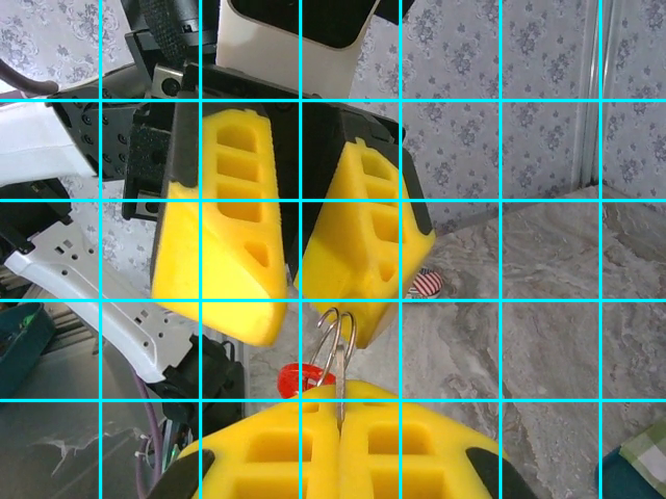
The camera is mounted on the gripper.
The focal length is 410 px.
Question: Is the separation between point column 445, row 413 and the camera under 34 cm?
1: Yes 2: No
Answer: 2

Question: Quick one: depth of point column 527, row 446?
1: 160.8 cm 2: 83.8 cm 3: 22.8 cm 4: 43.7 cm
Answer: 4

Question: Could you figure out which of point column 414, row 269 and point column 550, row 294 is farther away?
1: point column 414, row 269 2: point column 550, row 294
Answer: 2

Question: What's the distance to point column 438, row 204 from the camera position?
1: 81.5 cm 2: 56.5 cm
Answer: 1

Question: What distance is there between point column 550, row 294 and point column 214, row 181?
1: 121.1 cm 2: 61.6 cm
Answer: 2

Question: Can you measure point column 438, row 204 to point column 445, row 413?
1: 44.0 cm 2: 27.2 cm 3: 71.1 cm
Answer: 1

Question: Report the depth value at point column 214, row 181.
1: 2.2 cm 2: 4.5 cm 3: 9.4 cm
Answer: 3

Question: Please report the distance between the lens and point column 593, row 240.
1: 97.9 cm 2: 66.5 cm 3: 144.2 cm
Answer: 2

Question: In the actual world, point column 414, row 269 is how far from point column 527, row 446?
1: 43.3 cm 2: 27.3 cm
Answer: 1

